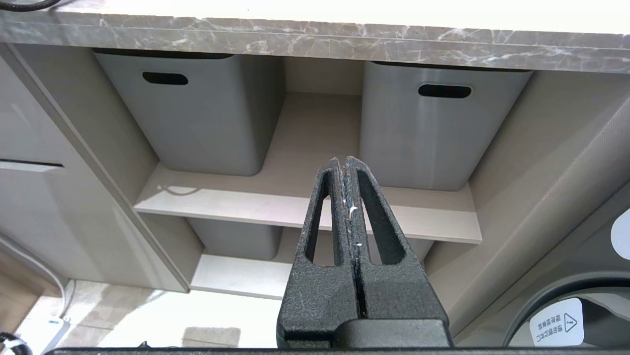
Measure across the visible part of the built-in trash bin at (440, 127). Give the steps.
Physical size ≈ 22.8 cm
Endpoints: (361, 123), (496, 131)
Size in pixels = sqrt((496 - 361)^2 + (131 - 123)^2) = 135 px
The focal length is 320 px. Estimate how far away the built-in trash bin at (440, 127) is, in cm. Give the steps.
Distance = focal length * physical size / size in pixels = 320 * 22.8 / 135 = 54.0 cm
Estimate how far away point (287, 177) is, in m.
0.717
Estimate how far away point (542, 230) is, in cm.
47.5
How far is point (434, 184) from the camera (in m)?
0.658
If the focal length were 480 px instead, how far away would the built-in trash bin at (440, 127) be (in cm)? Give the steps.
Distance = focal length * physical size / size in pixels = 480 * 22.8 / 135 = 81.1 cm
